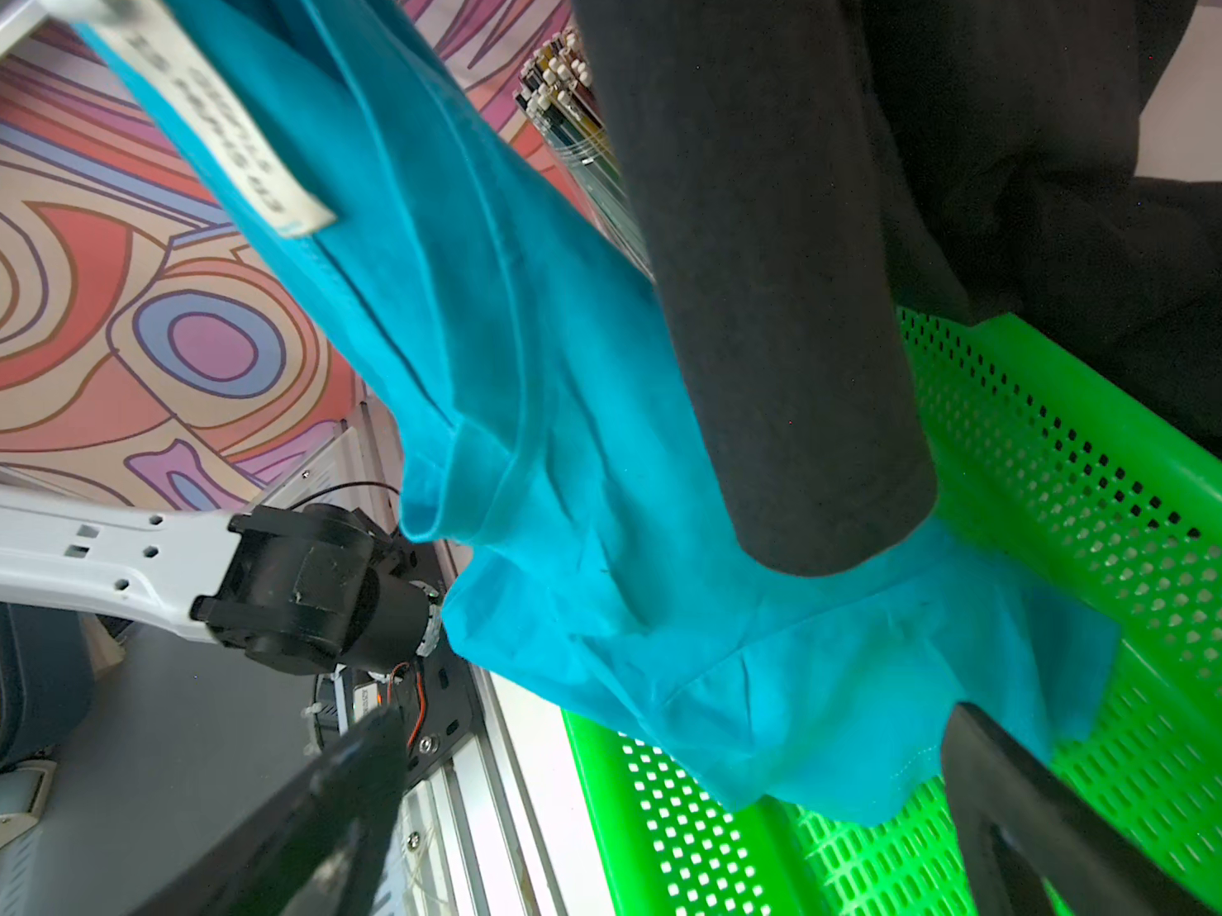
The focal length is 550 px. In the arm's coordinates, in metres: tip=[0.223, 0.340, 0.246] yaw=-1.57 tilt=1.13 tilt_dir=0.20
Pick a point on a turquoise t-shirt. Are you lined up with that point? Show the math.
Turquoise t-shirt: pixel (794, 683)
Spot straight below the gripper: (831, 800)
Offset right in the picture ~ 0.002 m
Offset up in the picture ~ 0.025 m
Picture right, in the arm's axes = (cos(yaw), sin(yaw)) = (cos(-1.57), sin(-1.57)) = (0.001, -1.000)
Picture up, in the arm's axes = (-sin(yaw), cos(yaw)) = (1.000, 0.001)
Move = offset right * picture right + offset up * picture up = 0.002 * (0.001, -1.000) + 0.025 * (1.000, 0.001) = (0.025, -0.002) m
New position = tip + move = (0.223, 0.340) + (0.025, -0.002) = (0.248, 0.338) m
Distance to move = sqrt(0.025**2 + (-0.002)**2) = 0.025 m
Lined up (within 0.02 m)? 0.025 >= 0.02, so no
